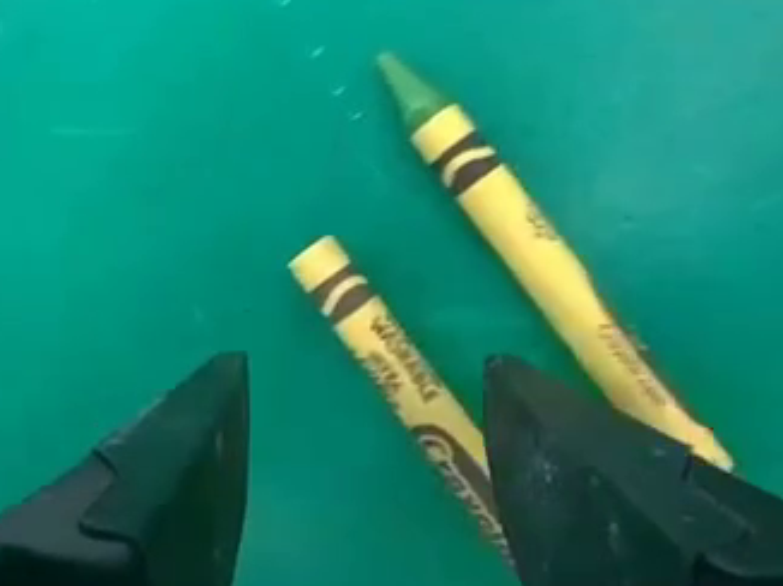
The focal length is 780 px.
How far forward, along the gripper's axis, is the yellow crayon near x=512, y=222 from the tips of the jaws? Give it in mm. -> 14 mm or so.
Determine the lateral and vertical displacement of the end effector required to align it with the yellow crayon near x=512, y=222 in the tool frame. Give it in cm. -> Move the gripper 2.2 cm right and 2.0 cm up.
